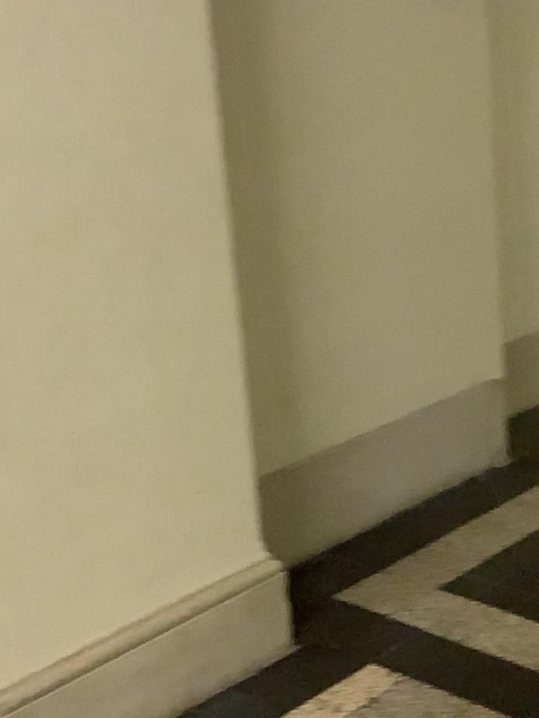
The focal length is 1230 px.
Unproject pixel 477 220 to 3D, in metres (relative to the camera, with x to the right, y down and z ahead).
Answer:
(0.68, -0.45, 3.96)

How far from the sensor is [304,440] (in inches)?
141

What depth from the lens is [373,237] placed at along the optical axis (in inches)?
145

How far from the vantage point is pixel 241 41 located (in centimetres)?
324

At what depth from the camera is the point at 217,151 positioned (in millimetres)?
2932

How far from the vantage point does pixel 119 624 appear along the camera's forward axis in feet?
9.02

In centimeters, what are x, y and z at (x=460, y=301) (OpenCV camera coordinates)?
(62, -19, 399)

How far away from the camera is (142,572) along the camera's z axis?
280 cm

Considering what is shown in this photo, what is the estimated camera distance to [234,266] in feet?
10.9

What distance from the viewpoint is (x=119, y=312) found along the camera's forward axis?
2655 millimetres

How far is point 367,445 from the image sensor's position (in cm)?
377

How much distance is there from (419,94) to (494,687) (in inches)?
71.6

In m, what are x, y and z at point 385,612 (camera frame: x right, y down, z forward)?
(0.31, 0.67, 3.24)
